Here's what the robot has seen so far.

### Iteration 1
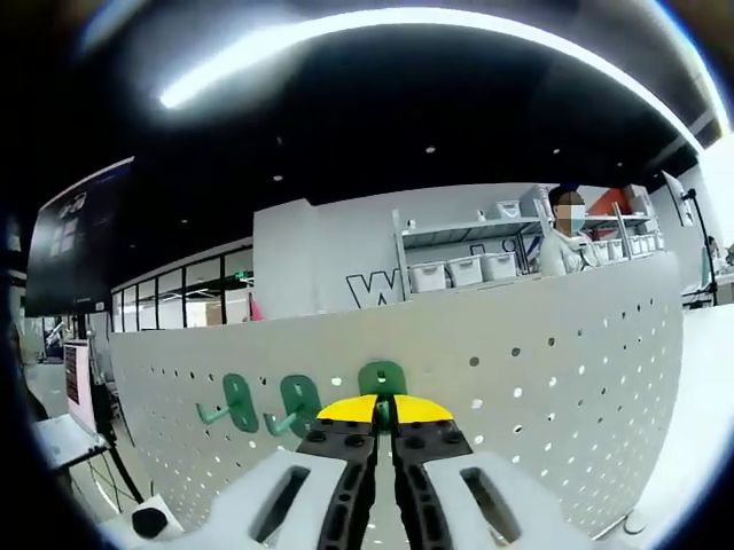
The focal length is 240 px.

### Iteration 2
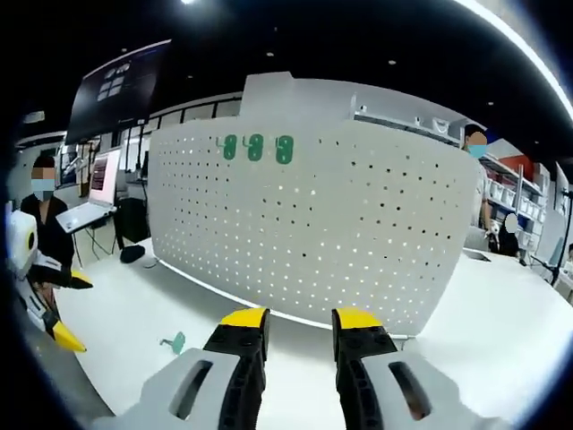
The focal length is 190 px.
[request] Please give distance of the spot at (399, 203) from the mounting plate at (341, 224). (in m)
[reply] 0.09
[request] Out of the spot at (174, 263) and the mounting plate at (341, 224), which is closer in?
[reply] mounting plate at (341, 224)
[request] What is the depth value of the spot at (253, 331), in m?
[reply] 0.07
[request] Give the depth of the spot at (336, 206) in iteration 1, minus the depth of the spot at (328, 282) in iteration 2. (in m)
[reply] 2.57
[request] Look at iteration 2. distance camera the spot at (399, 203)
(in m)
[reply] 0.25
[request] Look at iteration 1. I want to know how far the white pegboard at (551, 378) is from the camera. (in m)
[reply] 0.11
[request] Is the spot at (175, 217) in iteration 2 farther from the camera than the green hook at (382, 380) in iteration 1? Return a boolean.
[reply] true
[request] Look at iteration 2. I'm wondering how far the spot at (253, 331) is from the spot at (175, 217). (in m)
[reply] 0.40
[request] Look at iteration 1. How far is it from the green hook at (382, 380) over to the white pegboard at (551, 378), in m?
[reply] 0.10
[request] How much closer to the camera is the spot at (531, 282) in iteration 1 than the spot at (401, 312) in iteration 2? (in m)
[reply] 0.16
